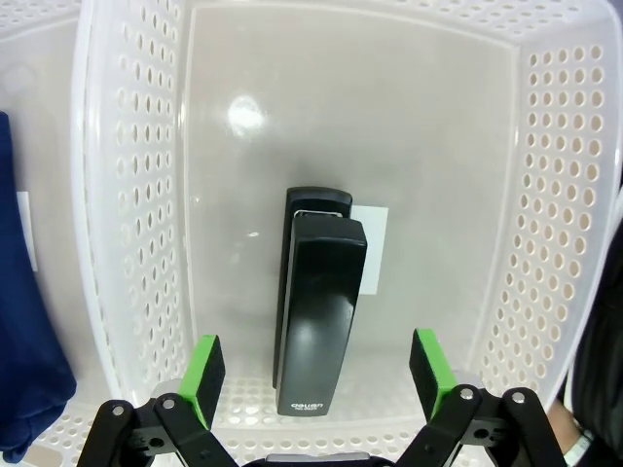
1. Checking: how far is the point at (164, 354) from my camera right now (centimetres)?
The depth is 15.7 centimetres.
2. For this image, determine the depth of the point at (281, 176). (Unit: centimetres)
Roughly 17.4 centimetres from the viewpoint.
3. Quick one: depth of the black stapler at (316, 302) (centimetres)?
The depth is 14.3 centimetres.
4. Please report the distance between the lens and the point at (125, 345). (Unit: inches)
The camera is 4.7 inches from the point at (125, 345).
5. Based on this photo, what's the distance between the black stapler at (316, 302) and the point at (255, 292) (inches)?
Just about 2.3 inches.
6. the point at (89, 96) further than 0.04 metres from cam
yes
